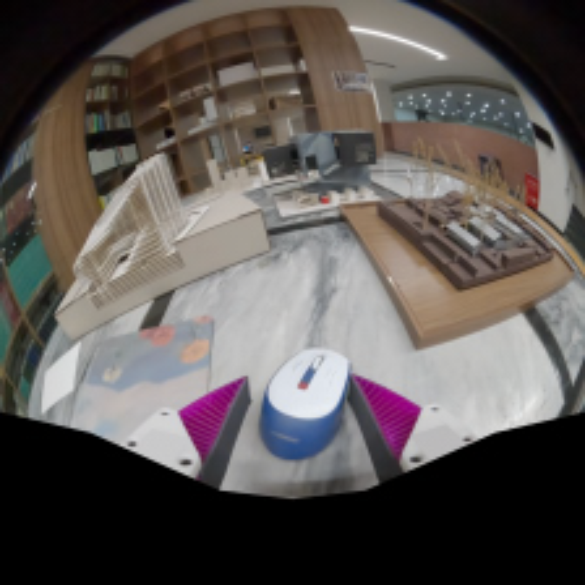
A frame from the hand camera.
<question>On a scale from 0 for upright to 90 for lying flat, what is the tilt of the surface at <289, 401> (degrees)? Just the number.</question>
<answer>79</answer>
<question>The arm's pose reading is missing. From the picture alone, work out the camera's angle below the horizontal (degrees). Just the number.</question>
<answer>38</answer>
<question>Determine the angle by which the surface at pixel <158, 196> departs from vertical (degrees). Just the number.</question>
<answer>2</answer>
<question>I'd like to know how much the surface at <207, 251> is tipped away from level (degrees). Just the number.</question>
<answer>88</answer>
